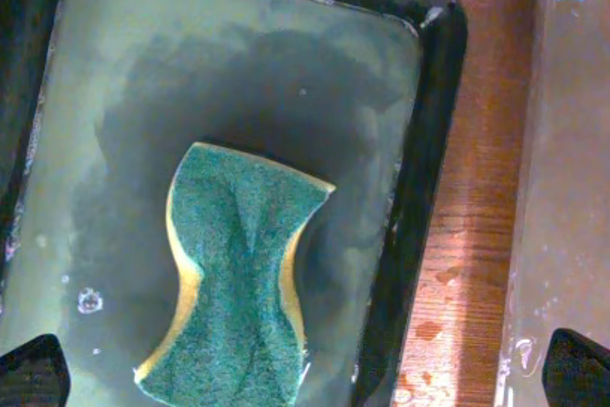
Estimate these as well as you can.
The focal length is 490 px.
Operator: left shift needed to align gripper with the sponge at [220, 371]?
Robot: yes
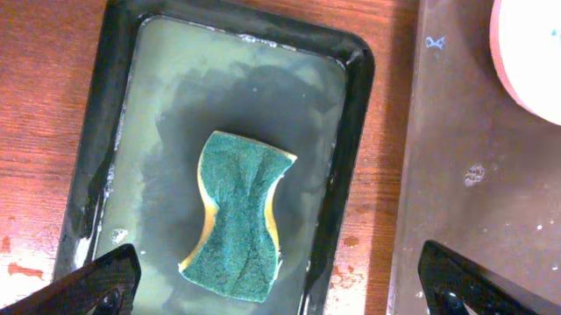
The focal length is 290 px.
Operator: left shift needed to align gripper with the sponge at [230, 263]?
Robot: yes
